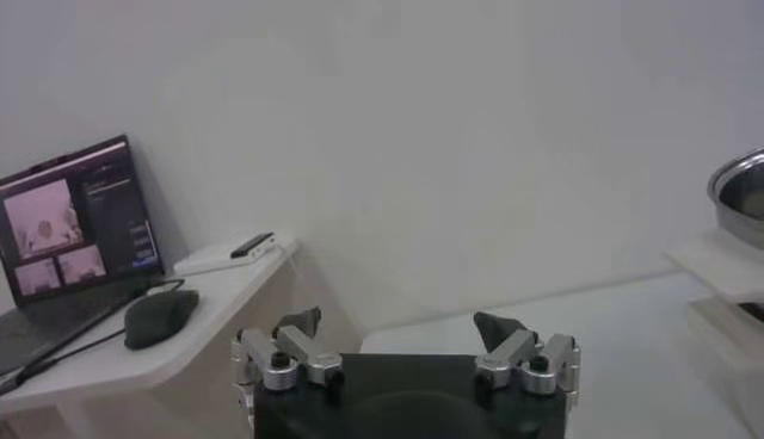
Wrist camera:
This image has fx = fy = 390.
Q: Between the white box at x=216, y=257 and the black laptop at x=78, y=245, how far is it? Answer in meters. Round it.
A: 0.31
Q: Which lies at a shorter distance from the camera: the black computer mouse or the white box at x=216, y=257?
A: black computer mouse
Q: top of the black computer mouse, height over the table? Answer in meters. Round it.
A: 0.25
